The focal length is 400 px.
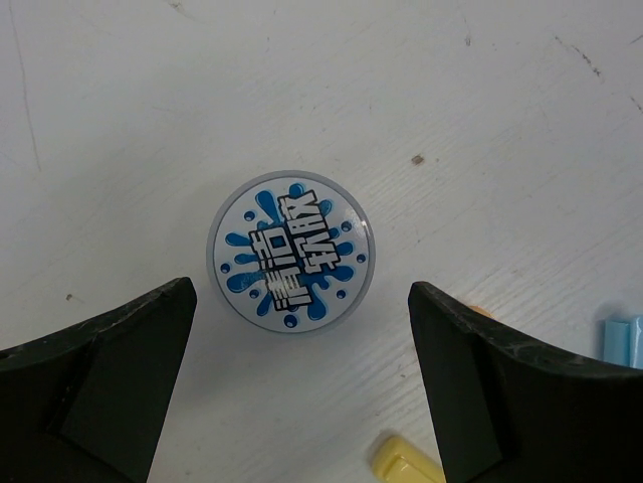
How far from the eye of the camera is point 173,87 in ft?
0.725

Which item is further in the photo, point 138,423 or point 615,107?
point 615,107

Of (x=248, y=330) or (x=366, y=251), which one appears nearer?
(x=366, y=251)

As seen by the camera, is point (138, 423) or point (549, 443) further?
point (138, 423)

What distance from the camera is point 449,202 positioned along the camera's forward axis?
0.712ft

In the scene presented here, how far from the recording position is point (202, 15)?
222 millimetres

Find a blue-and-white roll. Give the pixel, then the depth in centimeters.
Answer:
(291, 252), 14.7 centimeters

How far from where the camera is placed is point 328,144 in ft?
0.718

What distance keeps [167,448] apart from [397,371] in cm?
13.3

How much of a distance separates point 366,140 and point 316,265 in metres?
0.101

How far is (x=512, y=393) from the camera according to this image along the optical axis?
7.1cm

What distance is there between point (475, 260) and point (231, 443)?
167 millimetres

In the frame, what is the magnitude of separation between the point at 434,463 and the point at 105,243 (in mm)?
214

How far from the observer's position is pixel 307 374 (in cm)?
21.5

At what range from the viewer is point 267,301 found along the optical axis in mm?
147

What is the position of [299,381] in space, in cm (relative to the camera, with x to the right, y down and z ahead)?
(-0.8, 7.4, 21.5)

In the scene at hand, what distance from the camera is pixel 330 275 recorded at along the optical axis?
14.7cm

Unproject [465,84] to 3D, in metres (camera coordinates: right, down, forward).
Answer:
(0.085, -0.090, 0.219)
